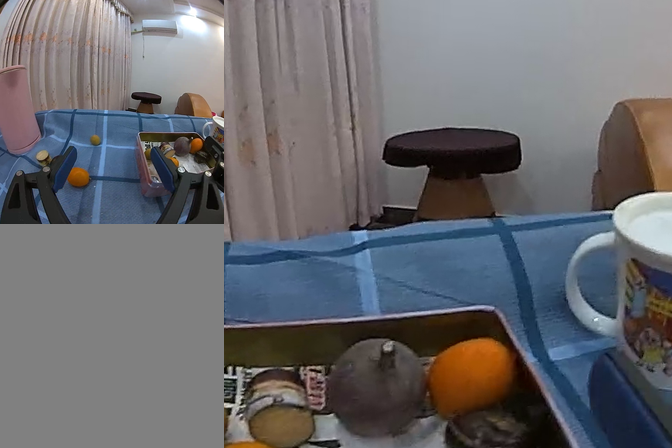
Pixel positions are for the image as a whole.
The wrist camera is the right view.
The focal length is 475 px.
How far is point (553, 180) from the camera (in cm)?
241.2
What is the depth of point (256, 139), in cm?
172.1
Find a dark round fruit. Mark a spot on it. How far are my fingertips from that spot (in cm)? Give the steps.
Where the fingertips would meet: at (392, 353), depth: about 12.9 cm
Dark round fruit: at (378, 387), depth: about 21.4 cm
Ahead = object depth - fingertip depth = 21.4 - 12.9 = 8.5 cm
Right of the fingertips: about -0.6 cm
Down from the fingertips: about 4.1 cm
Total distance = sqrt(ahead^2 + right^2 + down^2) = sqrt(8.5^2 + (-0.6)^2 + 4.1^2) = 9.5 cm
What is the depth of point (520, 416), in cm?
20.2
